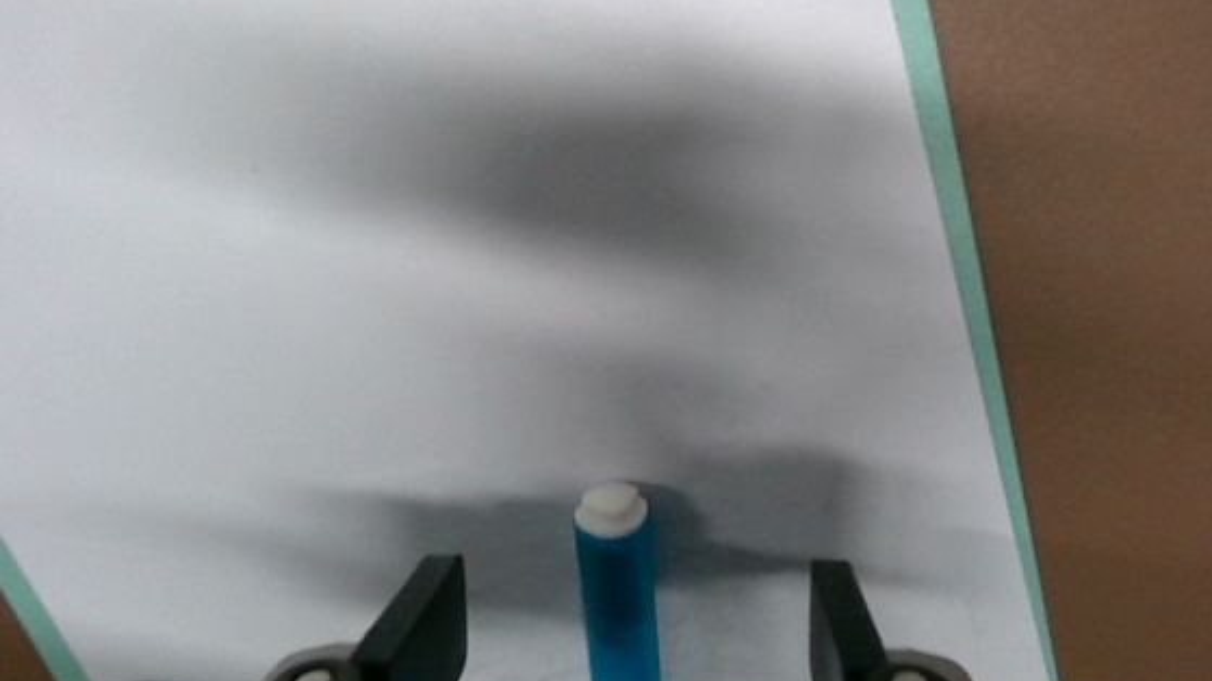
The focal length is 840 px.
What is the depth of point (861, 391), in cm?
17.8
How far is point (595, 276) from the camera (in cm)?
16.9
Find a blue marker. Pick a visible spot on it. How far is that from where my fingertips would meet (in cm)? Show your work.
Where the fingertips would meet: pixel (643, 600), depth ≈ 16.4 cm
Blue marker: pixel (625, 662), depth ≈ 17.8 cm
Ahead = object depth - fingertip depth = 17.8 - 16.4 = 1.4 cm
Right of the fingertips ≈ -0.5 cm
Down from the fingertips ≈ 1.9 cm
Distance = √(ahead² + right² + down²) = √(1.4² + (-0.5)² + 1.9²) = 2.4 cm
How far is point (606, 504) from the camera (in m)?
0.176
